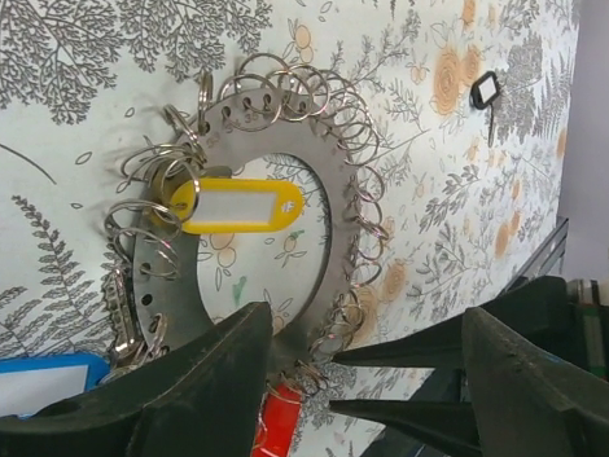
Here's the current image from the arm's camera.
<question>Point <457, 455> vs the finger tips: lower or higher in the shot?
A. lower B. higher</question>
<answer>A. lower</answer>
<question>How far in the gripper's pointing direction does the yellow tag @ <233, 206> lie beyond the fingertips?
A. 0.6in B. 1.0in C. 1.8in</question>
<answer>C. 1.8in</answer>
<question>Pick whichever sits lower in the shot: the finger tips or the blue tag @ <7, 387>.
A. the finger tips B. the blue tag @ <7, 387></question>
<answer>B. the blue tag @ <7, 387></answer>
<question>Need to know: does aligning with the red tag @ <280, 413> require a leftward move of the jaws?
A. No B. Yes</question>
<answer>B. Yes</answer>
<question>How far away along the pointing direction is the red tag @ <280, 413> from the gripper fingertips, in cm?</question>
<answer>1.6cm</answer>
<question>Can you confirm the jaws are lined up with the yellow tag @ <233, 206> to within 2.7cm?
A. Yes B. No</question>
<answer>B. No</answer>
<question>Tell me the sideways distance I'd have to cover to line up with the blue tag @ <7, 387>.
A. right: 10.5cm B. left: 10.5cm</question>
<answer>B. left: 10.5cm</answer>
